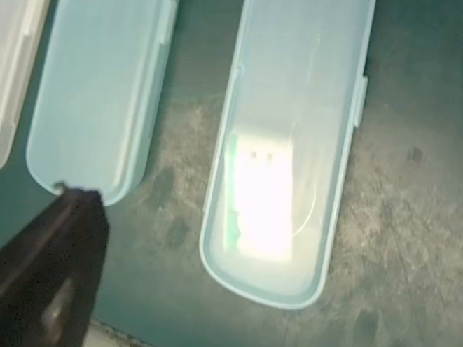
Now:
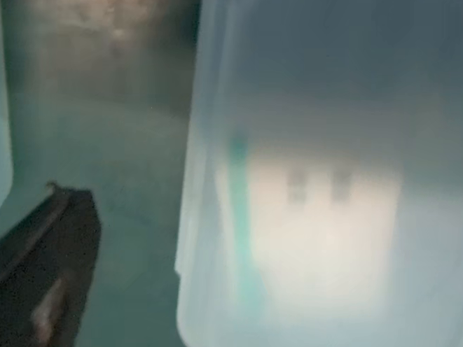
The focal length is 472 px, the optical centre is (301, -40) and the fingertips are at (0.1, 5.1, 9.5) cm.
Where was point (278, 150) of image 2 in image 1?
[246, 137]
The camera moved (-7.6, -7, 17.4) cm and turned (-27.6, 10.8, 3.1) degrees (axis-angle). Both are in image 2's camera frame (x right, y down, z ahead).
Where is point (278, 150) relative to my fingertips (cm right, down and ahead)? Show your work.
In image 1: (246, 137)
Lens distortion: small, but non-square pixels can throw off triangulation
Depth ≈ 11.2 cm
Right of the camera ≈ -0.6 cm
Down from the camera ≈ 4.2 cm
Offset = (right, down, depth) − fingertips = (-0.6, 4.2, 11.2) − (0.1, 5.1, 9.5) = (-0.7, -0.9, 1.7) cm
Would the fingertips close on that exact spot? no
